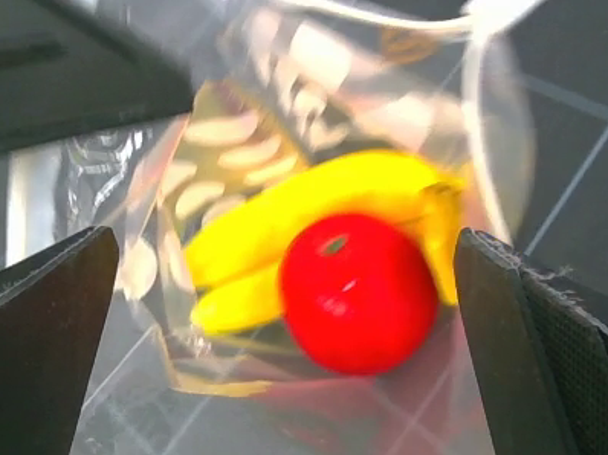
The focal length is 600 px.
Which of the gripper's sides, right or left, faces the banana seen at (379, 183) from the wrist camera's view?
Right.

After mirroring the image top-to-bottom, on which side of the gripper, right or left, would the banana sit?
Right.

If you index the photo as a matrix with rows counted from the top, does the round red fruit seen at (356, 280) sit in a later row than the banana?
Yes.

